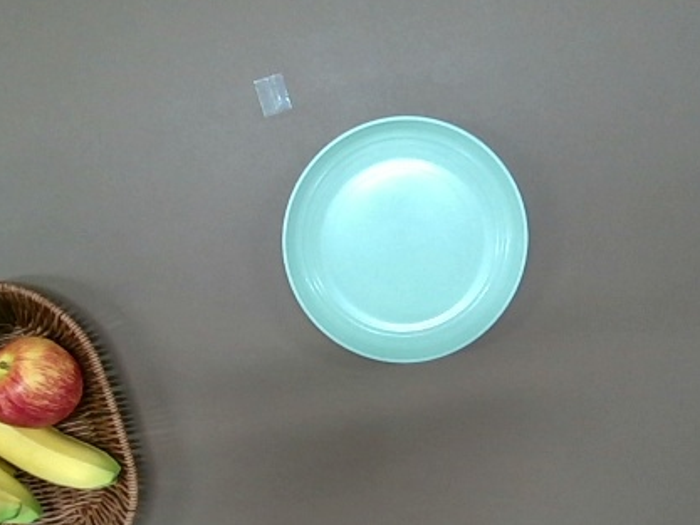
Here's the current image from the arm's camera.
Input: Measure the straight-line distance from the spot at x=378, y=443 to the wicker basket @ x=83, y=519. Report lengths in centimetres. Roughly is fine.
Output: 26 centimeters
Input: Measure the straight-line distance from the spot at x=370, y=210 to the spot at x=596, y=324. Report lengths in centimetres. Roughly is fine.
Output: 22 centimeters
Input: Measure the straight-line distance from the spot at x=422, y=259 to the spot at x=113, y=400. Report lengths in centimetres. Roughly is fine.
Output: 28 centimeters
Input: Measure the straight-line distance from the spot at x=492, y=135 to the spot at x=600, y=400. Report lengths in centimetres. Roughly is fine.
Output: 25 centimeters
